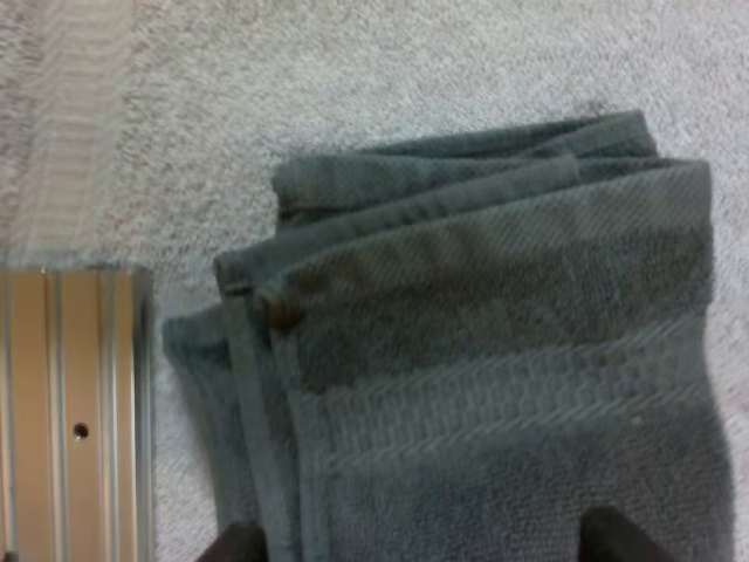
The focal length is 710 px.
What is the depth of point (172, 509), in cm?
27.5
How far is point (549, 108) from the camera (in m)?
0.239
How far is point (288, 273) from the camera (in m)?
0.237
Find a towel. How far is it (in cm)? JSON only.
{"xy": [453, 362], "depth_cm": 21.7}
